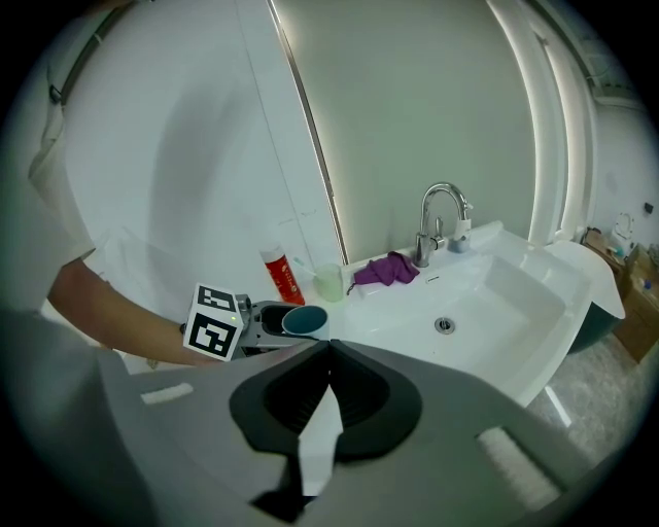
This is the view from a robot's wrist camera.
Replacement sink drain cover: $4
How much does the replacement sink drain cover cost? $4
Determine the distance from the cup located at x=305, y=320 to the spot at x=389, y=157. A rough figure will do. roughly 59 centimetres
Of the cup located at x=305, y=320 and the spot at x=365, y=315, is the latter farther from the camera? Yes.
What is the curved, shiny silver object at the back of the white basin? A faucet
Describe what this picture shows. A wide-angle view over a gripper's black jaws shows a white sink with a faucet, a purple cloth, a red and white tube and cups beside it, and a person's arm reaching in with another gripper on the left.
